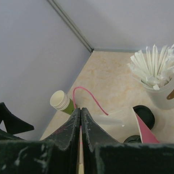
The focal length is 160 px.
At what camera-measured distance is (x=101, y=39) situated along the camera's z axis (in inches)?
37.23

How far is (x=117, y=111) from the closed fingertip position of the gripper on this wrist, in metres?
0.272

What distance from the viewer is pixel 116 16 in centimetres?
72.2

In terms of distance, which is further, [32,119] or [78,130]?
[32,119]

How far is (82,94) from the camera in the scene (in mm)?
896

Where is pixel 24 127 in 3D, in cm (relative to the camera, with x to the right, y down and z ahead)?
(-18.6, 11.9, 46.2)

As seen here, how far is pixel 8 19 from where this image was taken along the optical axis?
726mm

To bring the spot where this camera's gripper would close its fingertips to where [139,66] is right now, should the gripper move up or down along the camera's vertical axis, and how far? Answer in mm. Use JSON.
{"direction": "up", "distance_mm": 88}

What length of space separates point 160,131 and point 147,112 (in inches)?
3.14

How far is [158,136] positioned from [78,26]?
73.9cm

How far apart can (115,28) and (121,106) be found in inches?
15.64

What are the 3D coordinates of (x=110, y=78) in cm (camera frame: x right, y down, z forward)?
(12.4, -4.7, 83.8)

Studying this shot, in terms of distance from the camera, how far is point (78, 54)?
3.441ft

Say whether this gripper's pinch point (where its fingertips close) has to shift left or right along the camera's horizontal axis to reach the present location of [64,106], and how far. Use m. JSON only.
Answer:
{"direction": "left", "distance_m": 0.105}

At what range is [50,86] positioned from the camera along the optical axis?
950 mm

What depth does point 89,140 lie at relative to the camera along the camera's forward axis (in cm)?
7.2

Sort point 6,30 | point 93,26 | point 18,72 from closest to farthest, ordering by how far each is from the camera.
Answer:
point 6,30 < point 18,72 < point 93,26

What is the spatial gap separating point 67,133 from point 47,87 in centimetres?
88.3

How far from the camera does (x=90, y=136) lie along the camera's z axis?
80 millimetres

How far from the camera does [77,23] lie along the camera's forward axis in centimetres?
92.9

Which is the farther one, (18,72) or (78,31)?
(78,31)

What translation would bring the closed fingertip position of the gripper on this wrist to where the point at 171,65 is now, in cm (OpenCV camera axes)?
(24.0, -8.0, 28.6)

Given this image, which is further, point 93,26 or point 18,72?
point 93,26

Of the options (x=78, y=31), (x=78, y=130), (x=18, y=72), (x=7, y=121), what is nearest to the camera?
(x=78, y=130)

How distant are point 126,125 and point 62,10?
73.0 centimetres

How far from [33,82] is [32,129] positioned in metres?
0.448

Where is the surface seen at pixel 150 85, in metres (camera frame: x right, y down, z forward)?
(0.205, -0.005, 0.503)
